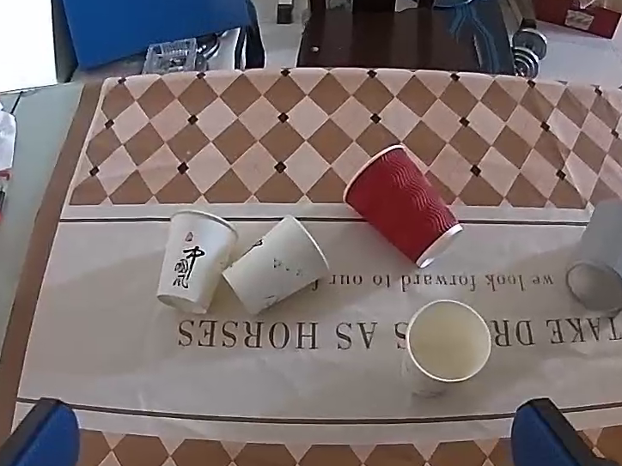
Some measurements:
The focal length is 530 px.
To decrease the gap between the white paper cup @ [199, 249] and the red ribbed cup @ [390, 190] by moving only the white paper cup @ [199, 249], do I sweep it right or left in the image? right
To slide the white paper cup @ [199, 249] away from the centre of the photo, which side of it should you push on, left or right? right
